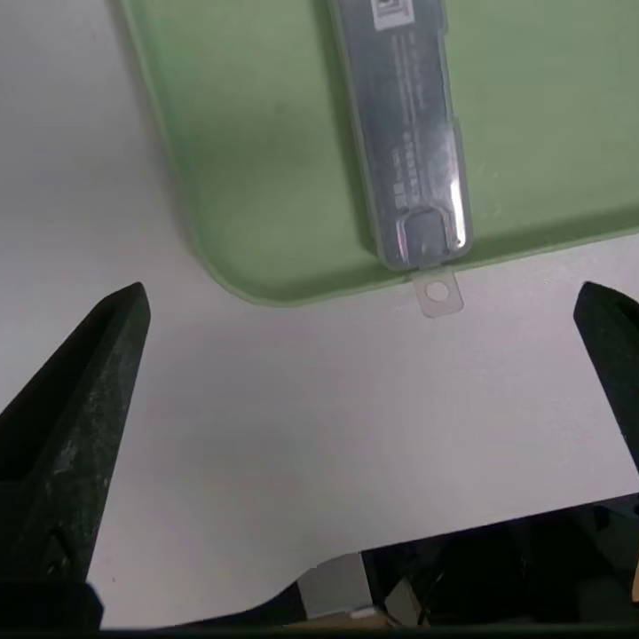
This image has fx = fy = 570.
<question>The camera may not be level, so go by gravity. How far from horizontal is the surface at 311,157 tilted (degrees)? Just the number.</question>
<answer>0</answer>
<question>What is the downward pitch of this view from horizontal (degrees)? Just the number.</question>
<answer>67</answer>
